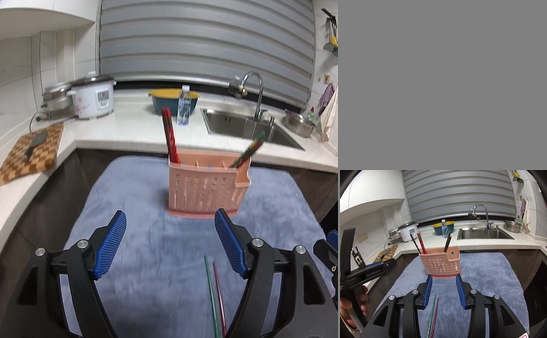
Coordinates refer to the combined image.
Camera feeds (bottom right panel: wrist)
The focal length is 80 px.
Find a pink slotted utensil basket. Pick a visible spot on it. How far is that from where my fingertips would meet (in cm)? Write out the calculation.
Where the fingertips would meet: at (444, 278), depth ≈ 12.9 cm
Pink slotted utensil basket: at (441, 263), depth ≈ 36.0 cm
Ahead = object depth - fingertip depth = 36.0 - 12.9 = 23.1 cm
Right of the fingertips ≈ -1.4 cm
Down from the fingertips ≈ -0.8 cm
Distance = sqrt(ahead^2 + right^2 + down^2) = sqrt(23.1^2 + (-1.4)^2 + (-0.8)^2) = 23.2 cm
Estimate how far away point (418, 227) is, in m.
1.262
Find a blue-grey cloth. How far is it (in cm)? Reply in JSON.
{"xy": [488, 273], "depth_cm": 35.1}
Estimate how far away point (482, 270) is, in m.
0.382
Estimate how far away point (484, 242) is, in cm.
55.6
